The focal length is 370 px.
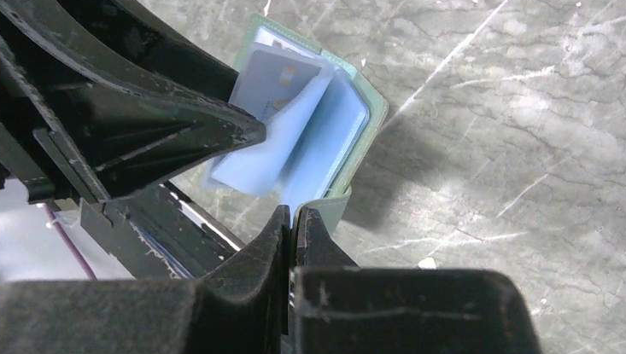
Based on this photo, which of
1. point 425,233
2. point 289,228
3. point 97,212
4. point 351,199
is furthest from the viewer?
point 97,212

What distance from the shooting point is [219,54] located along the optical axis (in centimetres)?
28.3

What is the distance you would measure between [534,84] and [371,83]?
0.277 feet

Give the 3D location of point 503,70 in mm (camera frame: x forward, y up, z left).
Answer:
(181, 53, -94)

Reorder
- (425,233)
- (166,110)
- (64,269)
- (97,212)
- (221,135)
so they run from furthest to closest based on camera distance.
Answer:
(64,269), (97,212), (425,233), (221,135), (166,110)

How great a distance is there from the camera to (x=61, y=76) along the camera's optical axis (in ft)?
0.399

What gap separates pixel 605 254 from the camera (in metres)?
0.169

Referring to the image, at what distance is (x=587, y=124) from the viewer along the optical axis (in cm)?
16.6

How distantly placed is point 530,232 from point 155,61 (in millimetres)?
201

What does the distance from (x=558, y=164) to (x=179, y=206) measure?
0.946ft

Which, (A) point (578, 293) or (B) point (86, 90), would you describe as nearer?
(B) point (86, 90)

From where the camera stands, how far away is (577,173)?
0.170 metres

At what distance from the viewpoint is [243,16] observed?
26.4 centimetres

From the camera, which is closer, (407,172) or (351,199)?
(407,172)

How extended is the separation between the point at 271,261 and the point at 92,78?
88mm

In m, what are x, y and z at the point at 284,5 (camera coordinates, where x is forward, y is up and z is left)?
(0.244, 0.114, 0.019)

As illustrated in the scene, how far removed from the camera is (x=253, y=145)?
7.53 inches

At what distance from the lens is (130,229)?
376 millimetres

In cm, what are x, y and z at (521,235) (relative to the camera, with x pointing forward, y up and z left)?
(18.7, -2.9, -10.6)

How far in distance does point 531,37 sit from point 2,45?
0.671ft

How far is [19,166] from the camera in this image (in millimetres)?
138

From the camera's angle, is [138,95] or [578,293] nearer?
[138,95]

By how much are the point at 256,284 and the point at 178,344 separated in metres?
0.042
